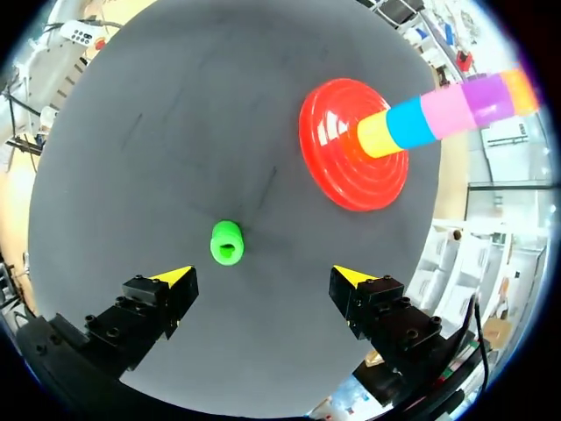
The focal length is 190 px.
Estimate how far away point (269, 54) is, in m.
0.178
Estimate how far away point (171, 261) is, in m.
0.166
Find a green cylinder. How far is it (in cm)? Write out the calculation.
Position in the image: (225, 243)
Endpoints: (209, 243), (244, 243)
Size in the image = 244 − 209 = 35 px
Actual size ≈ 2.4 cm
Depth = focal length × actual size ÷ size in the image = 190 × 2.4 ÷ 35 = 13.0 cm
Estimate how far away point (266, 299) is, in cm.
18.8
